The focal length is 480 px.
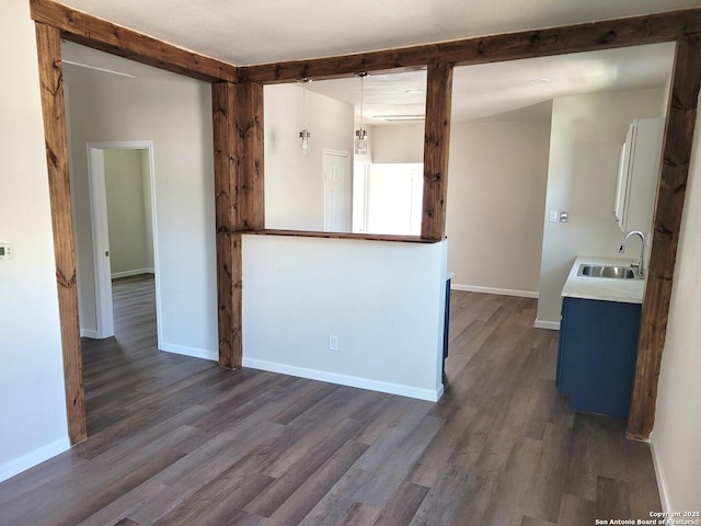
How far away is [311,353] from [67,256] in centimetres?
202

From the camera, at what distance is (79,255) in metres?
5.11

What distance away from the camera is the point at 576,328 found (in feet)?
11.2

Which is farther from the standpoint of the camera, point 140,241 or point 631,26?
point 140,241

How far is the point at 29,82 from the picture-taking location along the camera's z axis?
2.56 meters

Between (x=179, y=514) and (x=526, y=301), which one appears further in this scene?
(x=526, y=301)

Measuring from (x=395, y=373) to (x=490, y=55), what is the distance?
7.84 feet

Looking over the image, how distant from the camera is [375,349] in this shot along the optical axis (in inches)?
151

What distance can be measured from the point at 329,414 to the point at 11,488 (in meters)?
1.88

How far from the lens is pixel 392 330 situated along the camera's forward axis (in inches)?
148

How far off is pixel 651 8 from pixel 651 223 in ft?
4.14

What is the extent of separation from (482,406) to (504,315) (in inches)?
111

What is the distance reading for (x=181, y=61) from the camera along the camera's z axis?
3477 mm

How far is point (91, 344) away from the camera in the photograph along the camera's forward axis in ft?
16.4

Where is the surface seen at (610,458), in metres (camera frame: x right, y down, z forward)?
(1.56, 1.17, 2.87)

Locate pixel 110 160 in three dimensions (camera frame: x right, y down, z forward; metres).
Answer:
(-4.14, -1.76, 8.27)

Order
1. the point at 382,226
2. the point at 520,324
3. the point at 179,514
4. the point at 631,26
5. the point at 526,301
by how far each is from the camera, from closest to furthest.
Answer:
the point at 179,514, the point at 631,26, the point at 520,324, the point at 526,301, the point at 382,226

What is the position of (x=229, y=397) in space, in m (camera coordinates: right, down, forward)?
(-0.94, 1.04, 3.72)

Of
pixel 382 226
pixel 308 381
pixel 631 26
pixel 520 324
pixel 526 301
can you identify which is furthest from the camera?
pixel 382 226

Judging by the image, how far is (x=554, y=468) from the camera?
9.11 ft

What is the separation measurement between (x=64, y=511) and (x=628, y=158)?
164 inches

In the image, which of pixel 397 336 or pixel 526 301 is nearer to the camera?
pixel 397 336

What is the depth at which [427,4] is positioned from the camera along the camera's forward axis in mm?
2627
